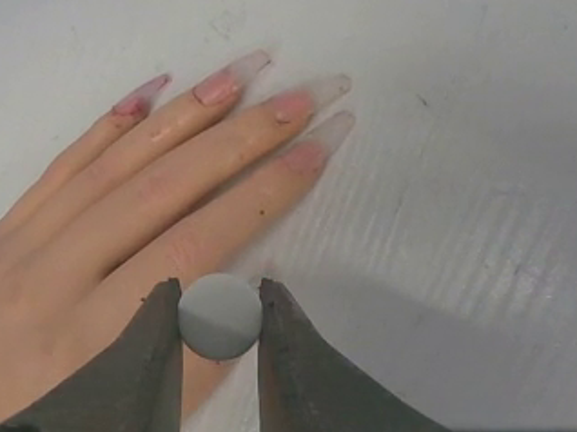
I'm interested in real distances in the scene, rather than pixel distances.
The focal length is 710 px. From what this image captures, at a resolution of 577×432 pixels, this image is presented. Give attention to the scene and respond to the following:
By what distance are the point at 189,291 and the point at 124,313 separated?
0.063 meters

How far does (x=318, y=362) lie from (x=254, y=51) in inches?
5.09

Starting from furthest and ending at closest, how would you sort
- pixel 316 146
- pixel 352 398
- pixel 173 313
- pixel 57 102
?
pixel 57 102
pixel 316 146
pixel 173 313
pixel 352 398

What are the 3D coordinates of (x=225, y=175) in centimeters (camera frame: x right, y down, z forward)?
(-1.8, -1.1, 19.5)

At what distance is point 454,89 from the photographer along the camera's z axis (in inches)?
7.36

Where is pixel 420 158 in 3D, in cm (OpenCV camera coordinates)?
(3.4, -1.5, 18.8)

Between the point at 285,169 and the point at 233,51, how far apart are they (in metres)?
0.046

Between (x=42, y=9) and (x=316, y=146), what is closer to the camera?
(x=316, y=146)

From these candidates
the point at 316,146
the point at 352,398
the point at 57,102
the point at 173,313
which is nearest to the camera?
the point at 352,398

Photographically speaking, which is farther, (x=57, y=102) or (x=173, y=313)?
(x=57, y=102)

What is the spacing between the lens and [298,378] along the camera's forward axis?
0.305ft

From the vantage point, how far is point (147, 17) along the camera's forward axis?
227mm

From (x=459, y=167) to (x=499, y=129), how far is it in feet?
0.044

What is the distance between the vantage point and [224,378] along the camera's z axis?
0.202m

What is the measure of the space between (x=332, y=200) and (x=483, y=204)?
0.039 metres

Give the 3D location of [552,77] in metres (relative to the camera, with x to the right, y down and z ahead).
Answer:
(0.064, -0.034, 0.178)

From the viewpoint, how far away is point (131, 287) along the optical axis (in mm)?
187

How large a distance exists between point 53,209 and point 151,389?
129mm

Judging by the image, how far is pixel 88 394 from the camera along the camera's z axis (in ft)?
0.280

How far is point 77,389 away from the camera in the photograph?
0.088 m

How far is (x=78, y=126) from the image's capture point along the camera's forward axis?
9.19 inches

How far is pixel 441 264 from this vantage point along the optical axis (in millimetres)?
183

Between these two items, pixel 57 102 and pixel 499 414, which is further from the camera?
pixel 57 102
